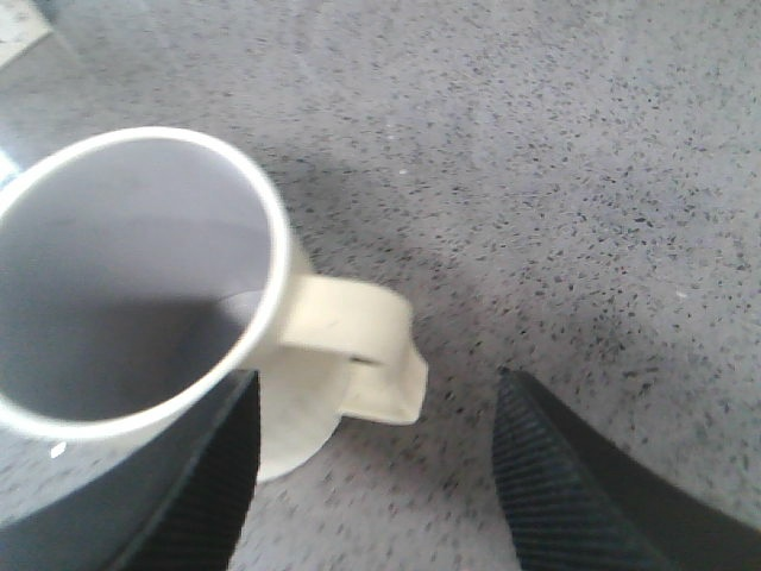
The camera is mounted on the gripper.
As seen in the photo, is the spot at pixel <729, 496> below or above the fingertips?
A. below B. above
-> A
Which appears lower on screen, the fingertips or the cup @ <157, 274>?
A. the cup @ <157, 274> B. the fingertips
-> B
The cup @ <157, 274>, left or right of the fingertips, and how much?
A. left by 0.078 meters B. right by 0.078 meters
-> A
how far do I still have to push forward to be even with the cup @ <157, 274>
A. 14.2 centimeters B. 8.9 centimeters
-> B
